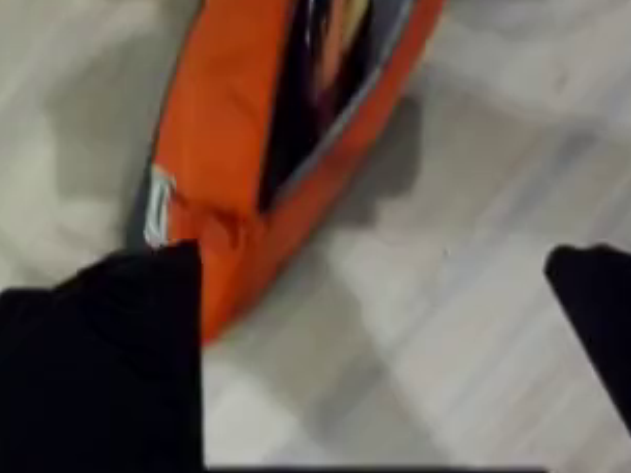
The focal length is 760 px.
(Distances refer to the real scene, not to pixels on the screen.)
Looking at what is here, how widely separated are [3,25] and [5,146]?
0.061m

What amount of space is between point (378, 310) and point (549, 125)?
13.9 cm

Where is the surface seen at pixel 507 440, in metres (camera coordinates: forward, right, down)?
(0.486, 0.114, 0.123)

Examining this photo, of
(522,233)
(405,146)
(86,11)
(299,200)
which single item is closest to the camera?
(299,200)

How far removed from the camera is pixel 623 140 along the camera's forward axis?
17.85 inches

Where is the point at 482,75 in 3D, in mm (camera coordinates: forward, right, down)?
(425, 89, -88)

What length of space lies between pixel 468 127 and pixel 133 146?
0.183 meters

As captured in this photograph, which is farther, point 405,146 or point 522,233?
point 522,233

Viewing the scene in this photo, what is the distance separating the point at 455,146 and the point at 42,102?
22.5 centimetres

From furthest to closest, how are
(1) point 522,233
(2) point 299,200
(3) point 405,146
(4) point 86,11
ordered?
1. (1) point 522,233
2. (3) point 405,146
3. (4) point 86,11
4. (2) point 299,200

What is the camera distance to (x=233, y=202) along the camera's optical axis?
0.314 metres

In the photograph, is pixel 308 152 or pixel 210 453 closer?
pixel 308 152

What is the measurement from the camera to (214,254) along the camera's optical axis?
316 millimetres

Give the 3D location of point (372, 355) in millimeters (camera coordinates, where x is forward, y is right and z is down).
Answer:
(451, 32, 69)

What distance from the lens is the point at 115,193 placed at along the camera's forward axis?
1.288 feet

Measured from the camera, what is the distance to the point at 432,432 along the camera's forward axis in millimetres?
473

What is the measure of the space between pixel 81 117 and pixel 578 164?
0.277 m

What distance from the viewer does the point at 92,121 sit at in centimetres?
38.1

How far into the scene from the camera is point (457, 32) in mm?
415

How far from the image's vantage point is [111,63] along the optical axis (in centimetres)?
37.6

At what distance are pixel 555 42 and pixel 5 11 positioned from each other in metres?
0.292

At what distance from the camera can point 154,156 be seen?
14.32 inches
